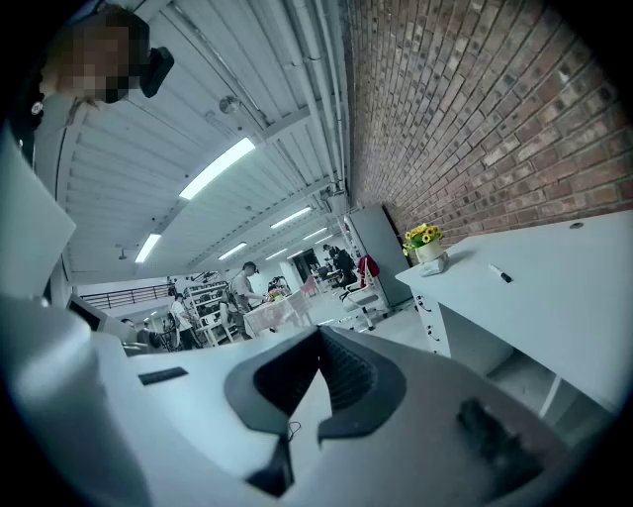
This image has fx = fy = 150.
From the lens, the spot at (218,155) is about 1.32m away.
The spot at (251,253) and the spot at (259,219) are 1.51m apart.
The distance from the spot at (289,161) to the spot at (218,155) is 1.36m.
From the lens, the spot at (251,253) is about 4.75m away.
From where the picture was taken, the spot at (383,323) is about 1.72m away.
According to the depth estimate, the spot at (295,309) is 1.97m from the camera.
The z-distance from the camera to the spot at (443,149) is 0.63m.
